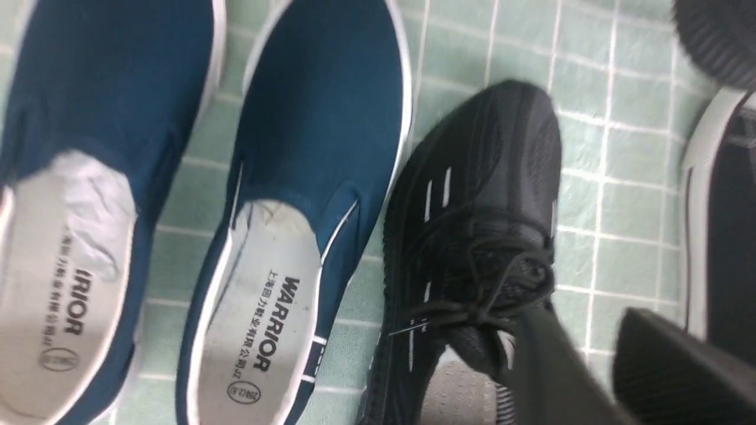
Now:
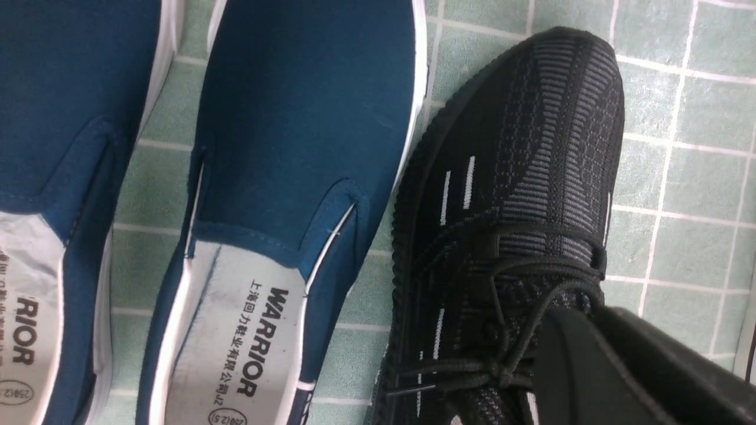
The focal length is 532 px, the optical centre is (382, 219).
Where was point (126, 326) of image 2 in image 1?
[156, 315]
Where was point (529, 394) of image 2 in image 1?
[500, 332]
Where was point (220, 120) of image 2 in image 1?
[259, 127]
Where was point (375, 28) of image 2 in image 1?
[374, 70]
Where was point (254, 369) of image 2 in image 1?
[268, 347]
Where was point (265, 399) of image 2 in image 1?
[277, 372]
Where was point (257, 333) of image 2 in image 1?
[273, 315]
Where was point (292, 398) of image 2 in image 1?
[308, 350]
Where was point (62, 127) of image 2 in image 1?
[147, 121]
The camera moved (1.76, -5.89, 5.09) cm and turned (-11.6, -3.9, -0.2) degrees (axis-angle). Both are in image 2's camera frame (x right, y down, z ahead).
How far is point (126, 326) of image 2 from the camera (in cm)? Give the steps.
Match in image 1: (156, 315)
Lens distortion: small
Without the rotation = (156, 315) rotated by (11.6, 3.9, 0.2) degrees = (201, 204)
Shift in y = 204 - 326 = -122 px
Pixels from centre = 204 - 219 = -15 px
Depth = (focal length * move down - pixels from centre * move ahead) / shift = (532 * (-5.89) - (-15) * 5.09) / (-122) = (-3133.48 - (-76.35)) / (-122) = -3057.13 / (-122) = 25.1 cm
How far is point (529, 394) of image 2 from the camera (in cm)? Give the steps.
Match in image 1: (500, 332)
Lens distortion: small
Without the rotation = (500, 332) rotated by (11.6, 3.9, 0.2) degrees = (535, 224)
Shift in y = 224 - 394 = -170 px
Pixels from centre = 224 - 219 = 5 px
Depth = (focal length * move down - pixels from centre * move ahead) / shift = (532 * (-5.89) - 5 * 5.09) / (-170) = (-3133.48 - 25.45) / (-170) = -3158.93 / (-170) = 18.6 cm
